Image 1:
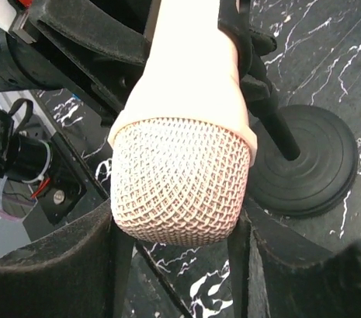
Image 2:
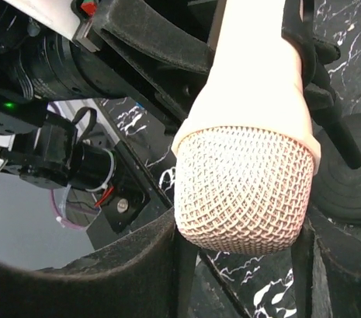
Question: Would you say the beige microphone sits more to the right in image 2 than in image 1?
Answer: yes

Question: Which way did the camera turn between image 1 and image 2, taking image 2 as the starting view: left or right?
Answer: right

